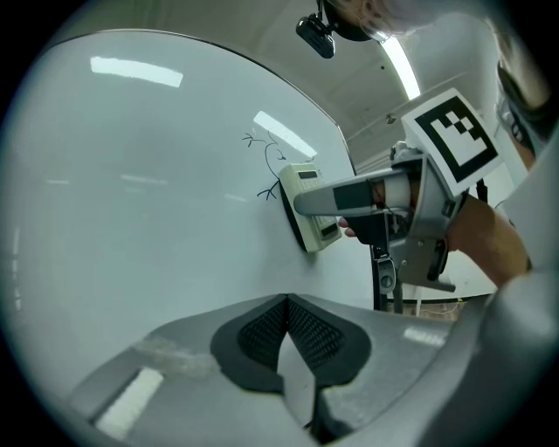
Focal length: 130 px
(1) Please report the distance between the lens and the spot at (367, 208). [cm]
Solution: 8.2 cm
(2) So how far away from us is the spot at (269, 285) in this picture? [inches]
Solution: 5.1 in
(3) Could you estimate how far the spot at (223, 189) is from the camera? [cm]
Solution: 11.7 cm
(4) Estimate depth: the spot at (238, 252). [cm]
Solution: 11.5 cm
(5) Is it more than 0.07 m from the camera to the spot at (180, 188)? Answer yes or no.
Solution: Yes
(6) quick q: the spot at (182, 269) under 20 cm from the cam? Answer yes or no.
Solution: Yes
